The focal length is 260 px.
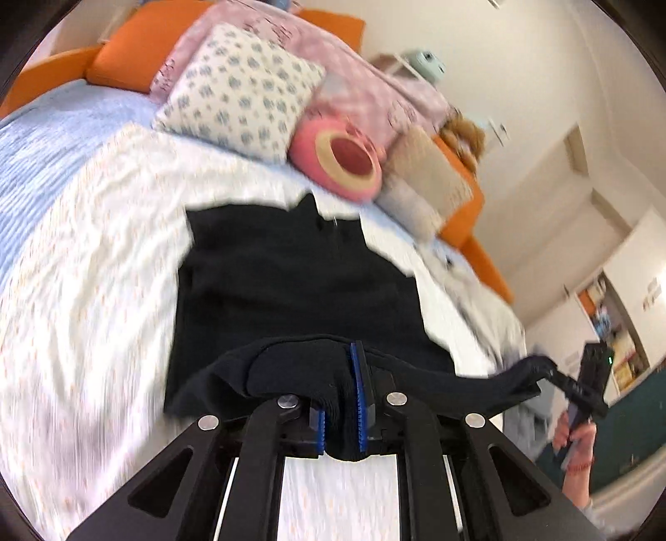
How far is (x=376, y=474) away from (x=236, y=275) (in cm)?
32.9

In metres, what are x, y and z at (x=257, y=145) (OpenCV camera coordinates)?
(-0.212, -0.383, 0.592)

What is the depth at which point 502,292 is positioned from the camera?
3.679 feet

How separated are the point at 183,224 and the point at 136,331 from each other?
19.5 cm

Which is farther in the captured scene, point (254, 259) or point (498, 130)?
point (498, 130)

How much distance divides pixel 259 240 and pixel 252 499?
1.276 ft

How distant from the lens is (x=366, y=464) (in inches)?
11.10

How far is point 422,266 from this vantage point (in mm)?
853

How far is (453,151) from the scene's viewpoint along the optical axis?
1095mm

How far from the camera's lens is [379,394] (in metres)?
0.085

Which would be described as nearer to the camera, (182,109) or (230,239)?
(230,239)

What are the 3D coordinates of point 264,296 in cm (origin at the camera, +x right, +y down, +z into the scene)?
(-9.5, 1.3, 33.0)

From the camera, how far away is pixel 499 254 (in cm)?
221.1

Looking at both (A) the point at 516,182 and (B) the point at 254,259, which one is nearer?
(B) the point at 254,259

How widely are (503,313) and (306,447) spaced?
3.145 ft

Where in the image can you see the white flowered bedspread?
(83, 291)

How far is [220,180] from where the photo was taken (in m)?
0.457

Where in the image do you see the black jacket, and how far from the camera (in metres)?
(300,286), 0.378 metres

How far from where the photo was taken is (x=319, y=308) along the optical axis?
0.375 metres
